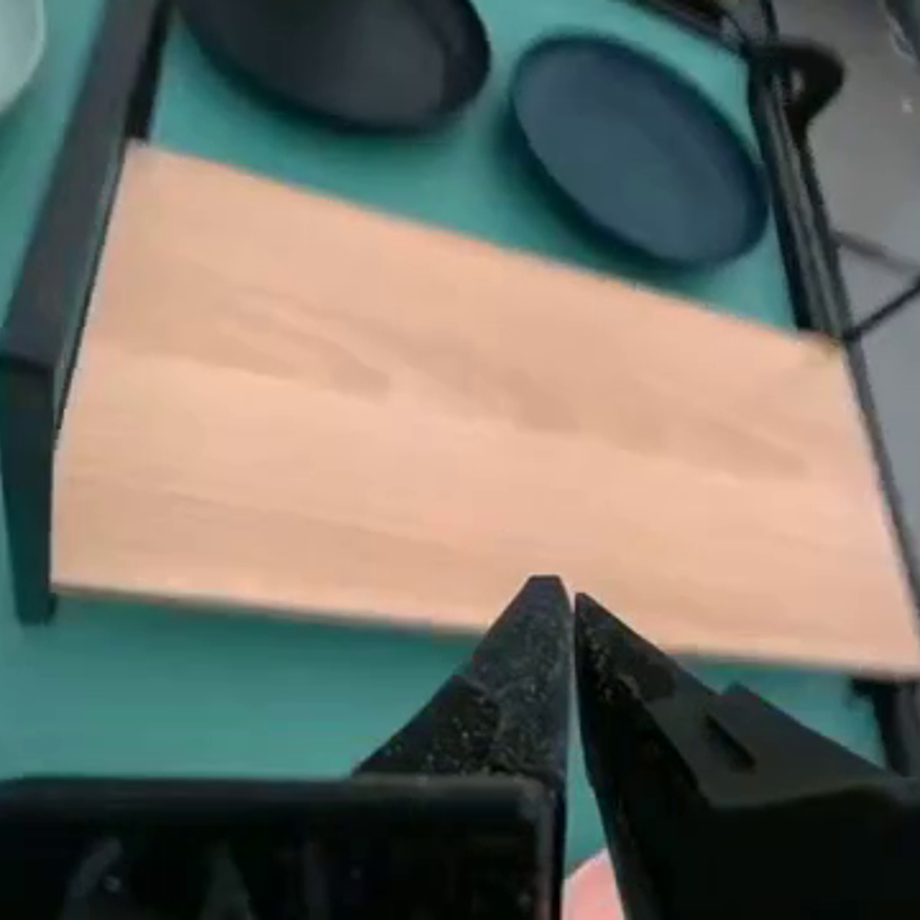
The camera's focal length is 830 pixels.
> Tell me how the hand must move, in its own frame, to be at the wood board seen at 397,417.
4.4 cm left, 4.8 cm down, 23.7 cm forward.
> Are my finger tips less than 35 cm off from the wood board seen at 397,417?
Yes.
